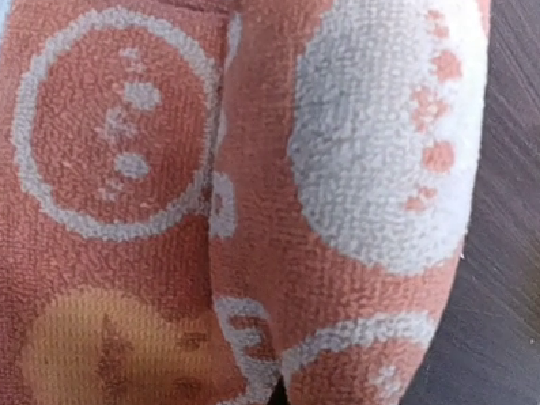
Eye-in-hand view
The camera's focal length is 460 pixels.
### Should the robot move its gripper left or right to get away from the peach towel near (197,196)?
right

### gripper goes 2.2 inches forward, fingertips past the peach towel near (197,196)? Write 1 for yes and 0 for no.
1

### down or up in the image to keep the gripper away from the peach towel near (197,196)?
down

